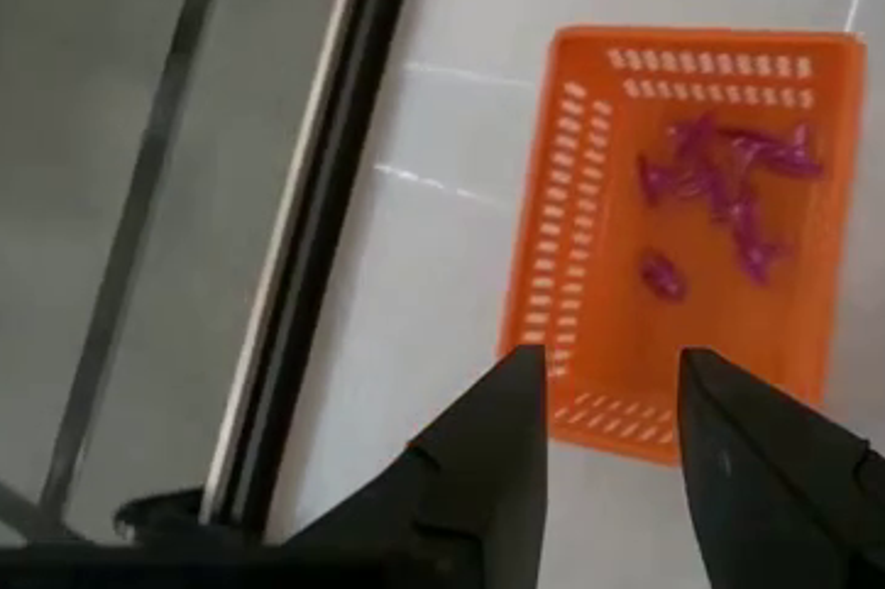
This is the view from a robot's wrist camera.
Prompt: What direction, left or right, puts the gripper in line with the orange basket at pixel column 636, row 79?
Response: right

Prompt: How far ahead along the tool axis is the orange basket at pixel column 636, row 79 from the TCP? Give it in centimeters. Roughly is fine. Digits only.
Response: 23

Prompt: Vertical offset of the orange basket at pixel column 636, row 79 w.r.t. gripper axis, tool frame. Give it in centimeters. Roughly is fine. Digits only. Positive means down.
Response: -1

